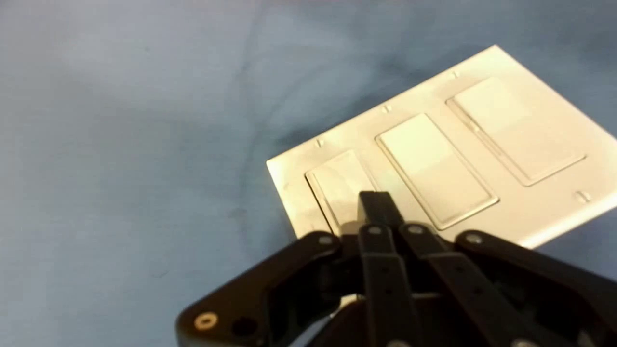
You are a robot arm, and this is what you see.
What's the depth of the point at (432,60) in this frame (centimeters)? 23.8
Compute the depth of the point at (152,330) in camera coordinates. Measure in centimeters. 20.5
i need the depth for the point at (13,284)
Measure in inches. 9.7
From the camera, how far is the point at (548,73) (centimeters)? 21.0
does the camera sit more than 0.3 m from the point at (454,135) no
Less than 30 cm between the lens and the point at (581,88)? yes
